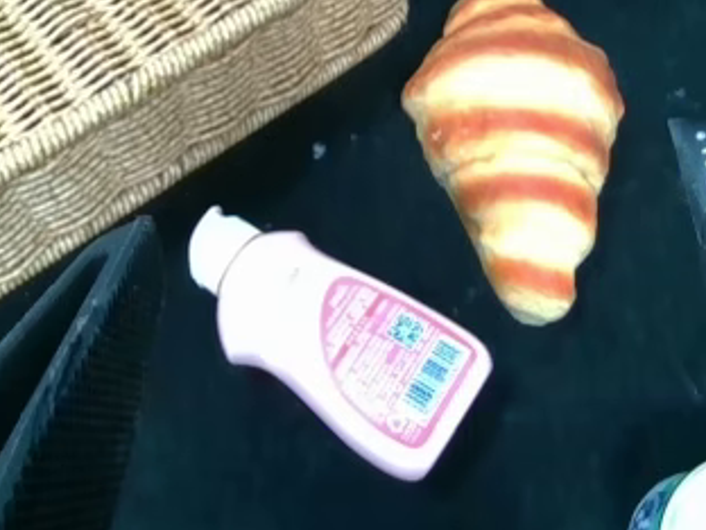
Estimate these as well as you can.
What depth does the camera see pixel column 394, row 513 at? Report lengths in centimeters. Just the number.
25.2
Depth to pixel column 263, row 193, please. Report lengths in centimeters. Just the number.
29.3
Let me know the depth of pixel column 304, row 98. Report lengths in centimeters. Just the number.
30.9
